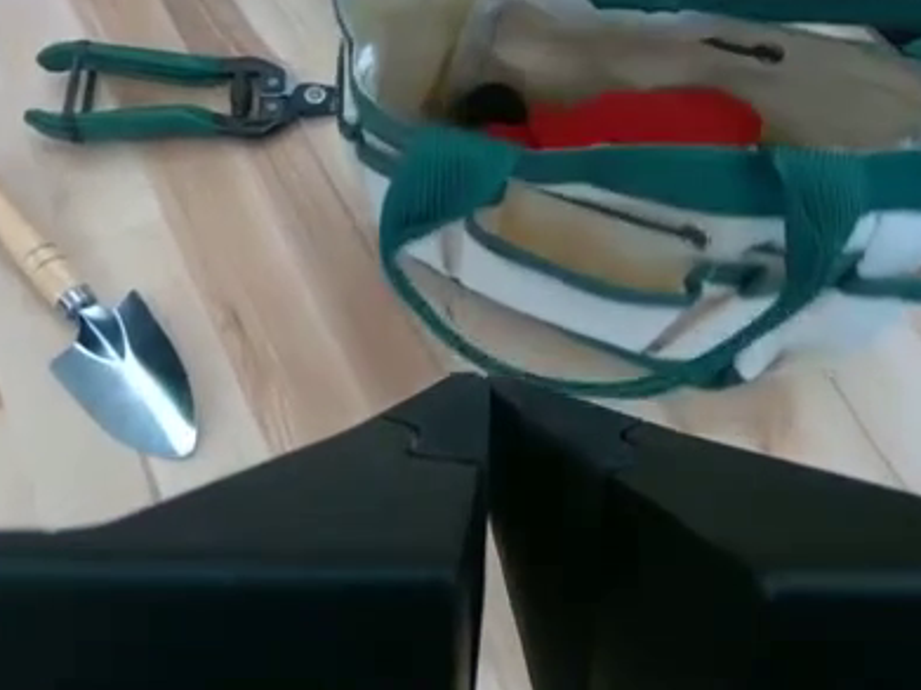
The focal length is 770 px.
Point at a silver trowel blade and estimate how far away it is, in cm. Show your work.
Position in the image: (116, 368)
Opposite edges: (80, 310), (177, 455)
Size in the image = √((177 − 80)² + (455 − 310)²) = 174 px
Real size ≈ 7.2 cm
Depth = focal length × real size / size in the image = 770 × 7.2 / 174 = 31.9 cm
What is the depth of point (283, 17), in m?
0.405
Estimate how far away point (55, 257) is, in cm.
32.1
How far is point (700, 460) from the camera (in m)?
0.065
